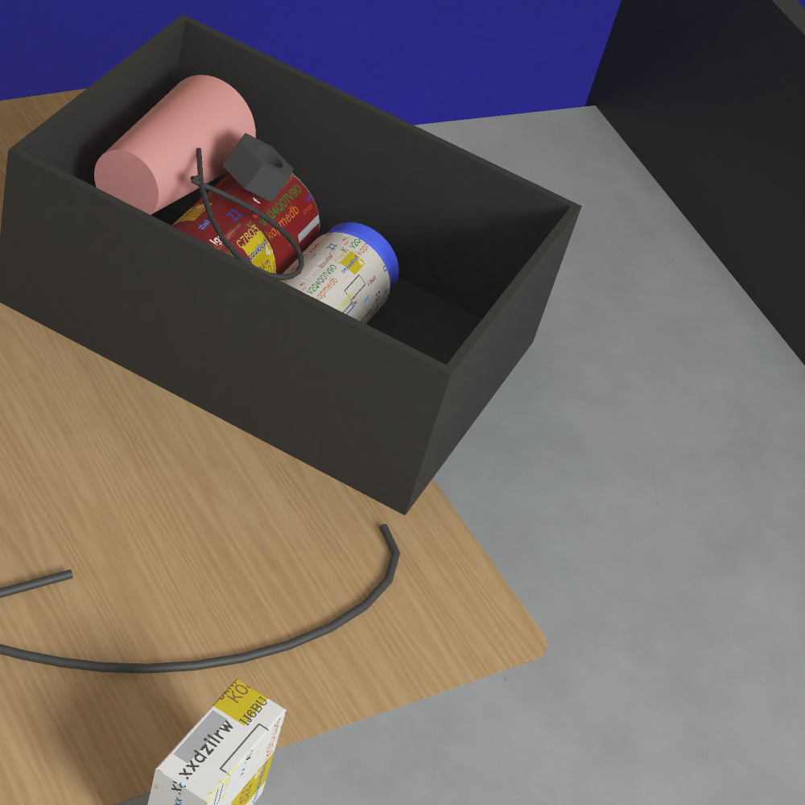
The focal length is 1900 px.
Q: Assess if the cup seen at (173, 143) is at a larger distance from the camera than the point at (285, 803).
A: Yes
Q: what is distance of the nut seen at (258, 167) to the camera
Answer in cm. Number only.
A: 119.3
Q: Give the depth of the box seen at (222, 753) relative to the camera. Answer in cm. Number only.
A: 91.5
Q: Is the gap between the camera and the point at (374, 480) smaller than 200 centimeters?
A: Yes
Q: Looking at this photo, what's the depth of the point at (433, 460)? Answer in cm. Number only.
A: 115.7
